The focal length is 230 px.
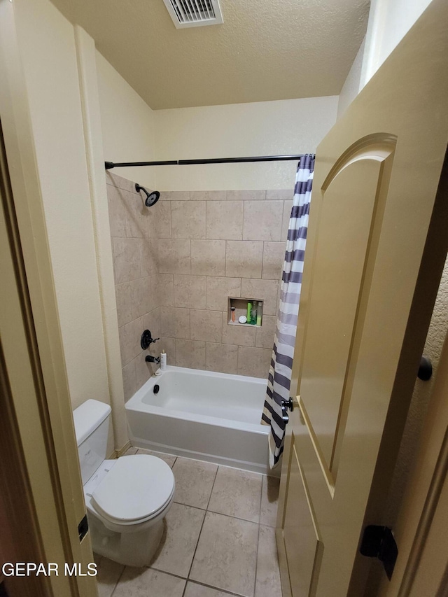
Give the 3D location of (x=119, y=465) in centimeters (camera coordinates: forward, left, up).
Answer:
(130, 58, -93)

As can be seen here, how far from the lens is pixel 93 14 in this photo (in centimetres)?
114

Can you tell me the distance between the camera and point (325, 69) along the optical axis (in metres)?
1.46

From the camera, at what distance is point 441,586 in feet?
1.11

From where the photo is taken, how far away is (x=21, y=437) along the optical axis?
45 centimetres

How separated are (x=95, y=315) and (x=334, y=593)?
156 centimetres

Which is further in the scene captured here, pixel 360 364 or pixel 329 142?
pixel 329 142

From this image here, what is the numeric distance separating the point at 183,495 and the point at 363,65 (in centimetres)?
267

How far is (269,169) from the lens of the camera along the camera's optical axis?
1.92 m

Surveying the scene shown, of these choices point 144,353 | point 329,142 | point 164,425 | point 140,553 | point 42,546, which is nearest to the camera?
point 42,546

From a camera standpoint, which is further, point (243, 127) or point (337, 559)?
point (243, 127)

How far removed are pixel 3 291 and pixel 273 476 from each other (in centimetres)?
196

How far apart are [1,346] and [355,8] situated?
188 cm

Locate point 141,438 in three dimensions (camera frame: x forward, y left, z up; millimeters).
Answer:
(1867, 658, -1119)

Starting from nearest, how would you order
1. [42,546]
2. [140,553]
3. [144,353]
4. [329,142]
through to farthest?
[42,546] → [329,142] → [140,553] → [144,353]

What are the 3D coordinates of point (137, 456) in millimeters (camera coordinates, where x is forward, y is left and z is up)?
(1355, 502, -918)

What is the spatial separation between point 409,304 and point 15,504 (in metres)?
0.85

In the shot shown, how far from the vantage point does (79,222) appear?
1.33 m

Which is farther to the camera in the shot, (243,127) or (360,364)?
(243,127)

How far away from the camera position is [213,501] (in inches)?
60.0

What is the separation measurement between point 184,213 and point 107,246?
831 millimetres

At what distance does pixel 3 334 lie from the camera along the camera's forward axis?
40 cm

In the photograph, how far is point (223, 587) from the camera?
1.13 m
